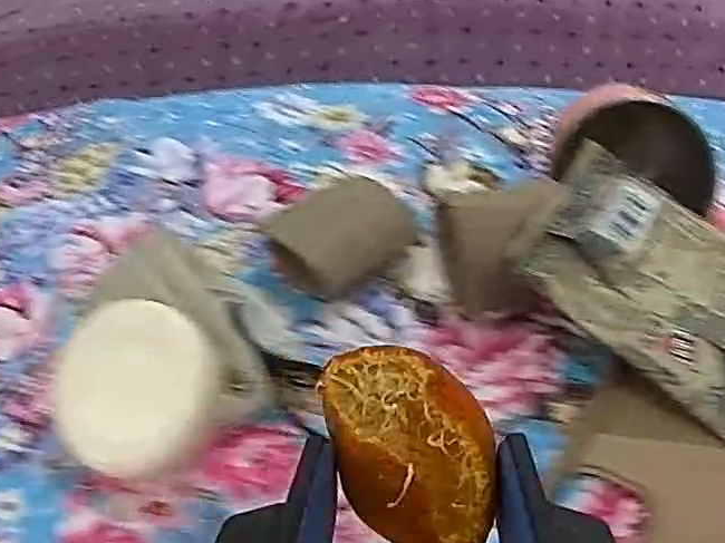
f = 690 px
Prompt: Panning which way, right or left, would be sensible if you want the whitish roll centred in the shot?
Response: left

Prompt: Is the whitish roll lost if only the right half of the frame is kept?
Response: yes

